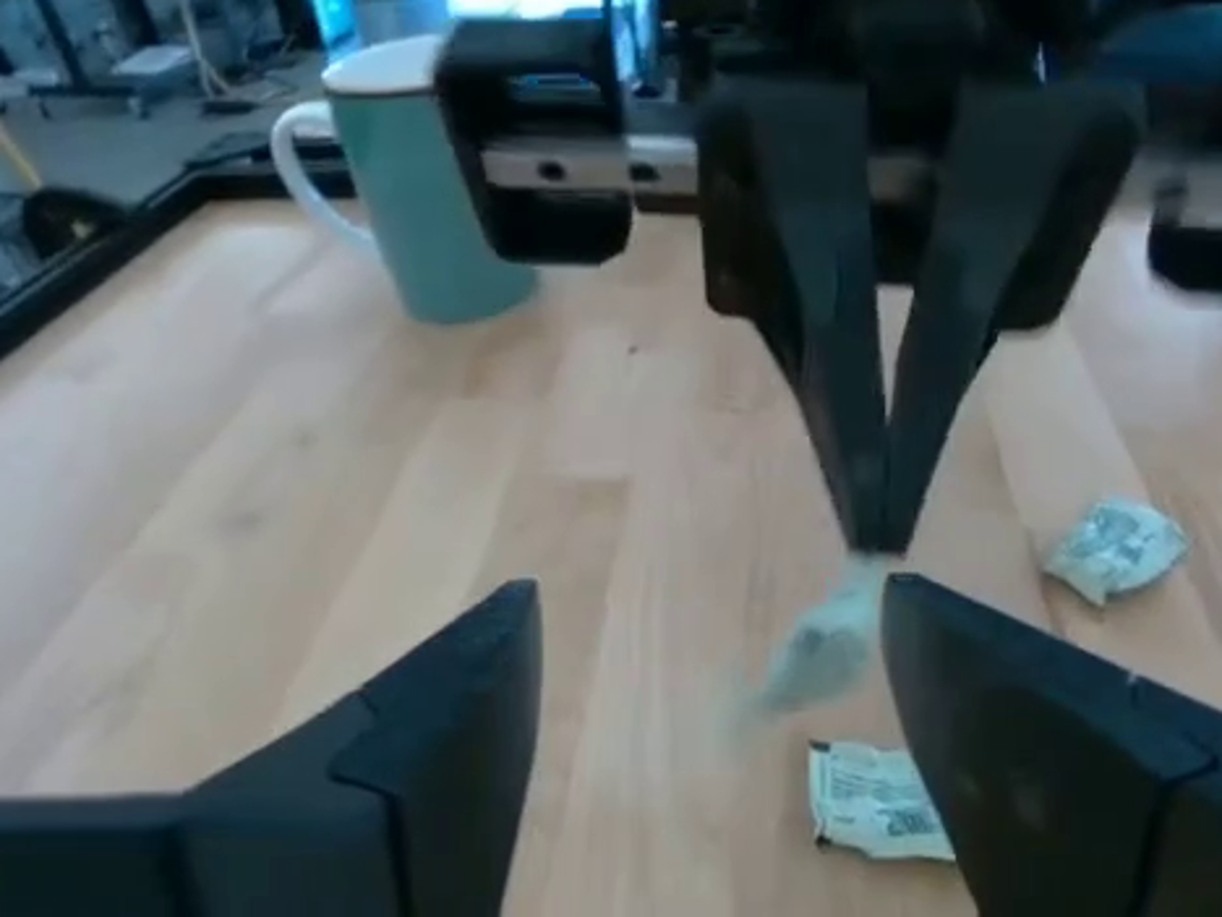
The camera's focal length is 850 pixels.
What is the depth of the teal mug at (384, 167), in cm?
38.9
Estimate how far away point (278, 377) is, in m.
0.41
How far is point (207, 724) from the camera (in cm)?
25.5
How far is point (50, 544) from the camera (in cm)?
32.6
